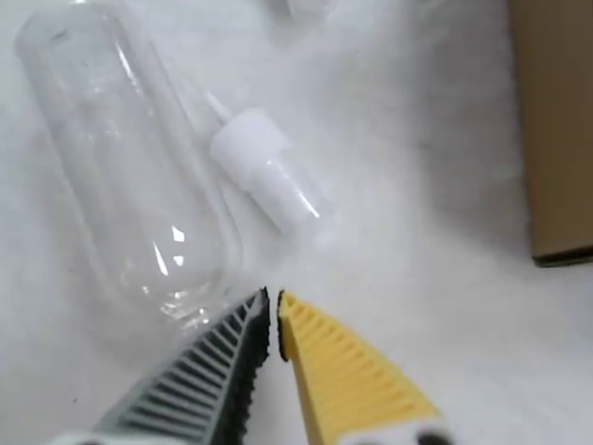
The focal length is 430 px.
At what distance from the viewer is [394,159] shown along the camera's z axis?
160 mm

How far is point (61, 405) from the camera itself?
0.163 metres

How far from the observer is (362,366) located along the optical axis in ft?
0.324

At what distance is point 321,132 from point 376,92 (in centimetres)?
2.6

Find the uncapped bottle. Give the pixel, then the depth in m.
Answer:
[126,167], 0.170 m

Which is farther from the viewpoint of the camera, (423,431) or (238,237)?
(238,237)

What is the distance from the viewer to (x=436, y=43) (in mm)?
166

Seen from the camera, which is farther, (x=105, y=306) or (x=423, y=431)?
(x=105, y=306)

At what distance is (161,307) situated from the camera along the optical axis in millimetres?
161

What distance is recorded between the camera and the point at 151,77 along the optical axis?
0.579ft

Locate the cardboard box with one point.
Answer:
(563,130)

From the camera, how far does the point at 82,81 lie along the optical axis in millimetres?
178

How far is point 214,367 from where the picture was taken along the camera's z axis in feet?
0.320

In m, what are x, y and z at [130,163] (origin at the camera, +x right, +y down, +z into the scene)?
(-0.066, -0.024, 0.171)

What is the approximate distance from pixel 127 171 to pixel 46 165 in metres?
0.039

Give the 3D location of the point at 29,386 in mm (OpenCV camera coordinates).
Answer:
(-103, 63, 166)

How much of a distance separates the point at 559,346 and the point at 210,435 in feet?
0.404

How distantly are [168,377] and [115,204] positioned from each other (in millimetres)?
96
